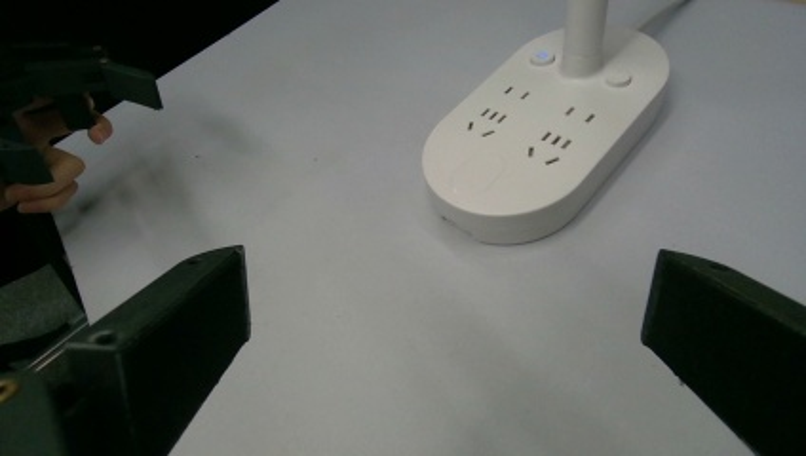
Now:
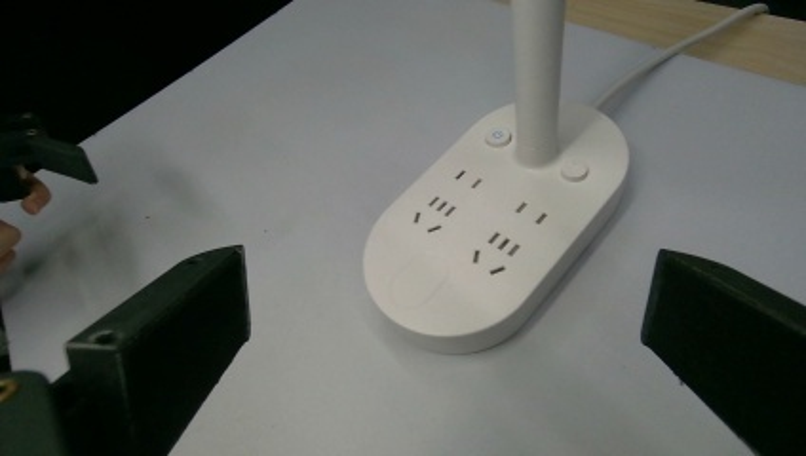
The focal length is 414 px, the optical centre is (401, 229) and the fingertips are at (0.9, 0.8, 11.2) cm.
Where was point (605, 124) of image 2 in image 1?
[646, 41]
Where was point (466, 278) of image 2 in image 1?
[522, 168]
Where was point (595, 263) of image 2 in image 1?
[641, 162]
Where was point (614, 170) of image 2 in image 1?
[657, 76]
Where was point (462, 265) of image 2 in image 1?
[518, 159]
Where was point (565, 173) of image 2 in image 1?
[610, 81]
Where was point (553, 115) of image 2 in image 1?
[600, 30]
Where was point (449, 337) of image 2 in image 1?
[510, 216]
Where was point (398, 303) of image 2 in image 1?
[459, 192]
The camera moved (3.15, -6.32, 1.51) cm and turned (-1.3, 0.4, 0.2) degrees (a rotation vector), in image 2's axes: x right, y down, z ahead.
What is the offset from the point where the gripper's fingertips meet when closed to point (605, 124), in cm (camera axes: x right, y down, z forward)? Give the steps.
In image 1: (646, 41)
Lens distortion: small
Without the rotation = (646, 41) rotated by (1.3, -0.4, -0.2) degrees = (644, 29)
Disparity in y = 29 - 124 = -95 px
Pixels from centre = 29 - 229 = -200 px
Depth = (focal length * move down - pixels from centre * move ahead) / disparity = (414 * (-6.32) - (-200) * 1.51) / (-95) = (-2616.48 - (-302)) / (-95) = -2314.48 / (-95) = 24.4 cm
Right of the camera = (x - centre x) * depth / focal length = (605 - 401) * 24.4 / 414 = 12.0 cm
Down from the camera = (y - centre y) * depth / focal length = (124 - 229) * 24.4 / 414 = -6.2 cm
From the fingertips = (right, down, depth) - fingertips = (12.0, -6.2, 24.4) - (0.9, 0.8, 11.2) = (11.1, -7.0, 13.2) cm
Would the fingertips close on that exact spot? no
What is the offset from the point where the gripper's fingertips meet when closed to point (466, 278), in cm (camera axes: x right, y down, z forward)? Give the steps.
In image 1: (522, 168)
Lens distortion: small
Without the rotation = (522, 168) rotated by (1.3, -0.4, -0.2) degrees = (519, 158)
Disparity in y = 158 - 278 = -120 px
Pixels from centre = 158 - 229 = -71 px
Depth = (focal length * move down - pixels from centre * move ahead) / disparity = (414 * (-6.32) - (-71) * 1.51) / (-120) = (-2616.48 - (-107.21)) / (-120) = -2509.27 / (-120) = 20.9 cm
Right of the camera = (x - centre x) * depth / focal length = (466 - 401) * 20.9 / 414 = 3.3 cm
Down from the camera = (y - centre y) * depth / focal length = (278 - 229) * 20.9 / 414 = 2.5 cm
From the fingertips = (right, down, depth) - fingertips = (3.3, 2.5, 20.9) - (0.9, 0.8, 11.2) = (2.4, 1.7, 9.7) cm
Would the fingertips close on that exact spot? no
